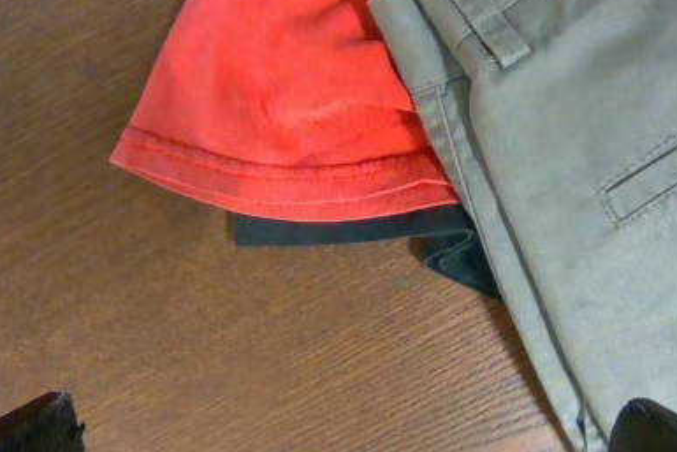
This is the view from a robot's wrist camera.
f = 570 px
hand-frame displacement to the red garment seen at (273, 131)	left 3 cm, up 1 cm, forward 14 cm
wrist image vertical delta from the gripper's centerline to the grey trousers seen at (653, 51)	up 4 cm
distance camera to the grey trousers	19 cm
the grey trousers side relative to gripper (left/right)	right
